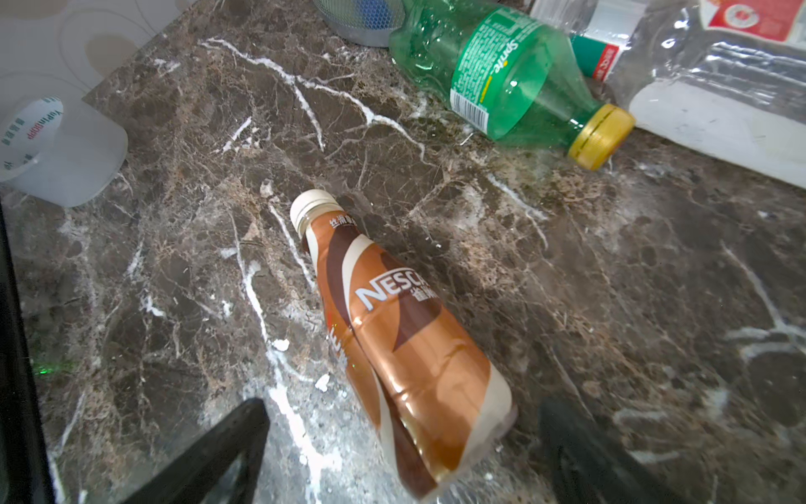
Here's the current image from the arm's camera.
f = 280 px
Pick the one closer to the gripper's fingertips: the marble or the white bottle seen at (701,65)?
The marble.

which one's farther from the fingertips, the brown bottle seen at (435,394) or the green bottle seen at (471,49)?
The green bottle.

